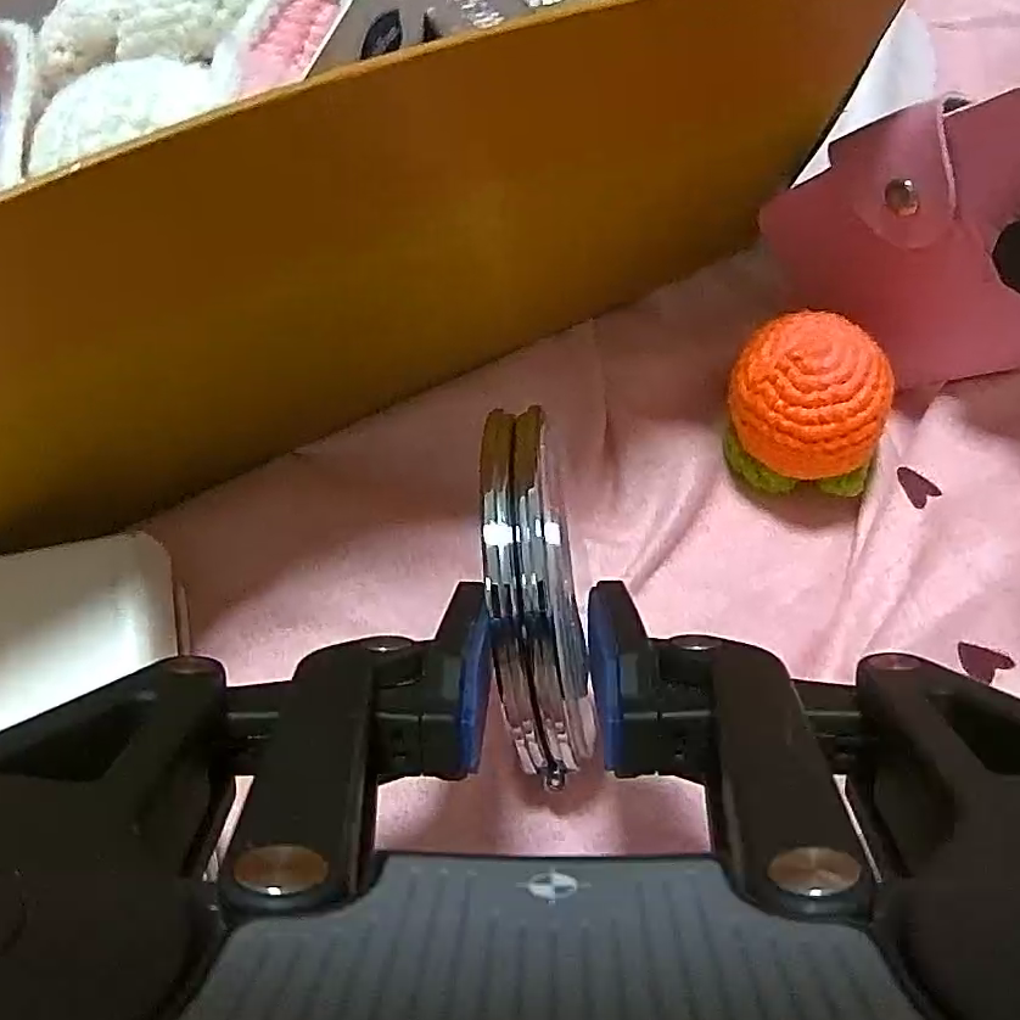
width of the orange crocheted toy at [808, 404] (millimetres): 42
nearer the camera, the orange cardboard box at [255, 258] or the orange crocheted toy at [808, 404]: orange cardboard box
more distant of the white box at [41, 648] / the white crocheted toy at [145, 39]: white crocheted toy
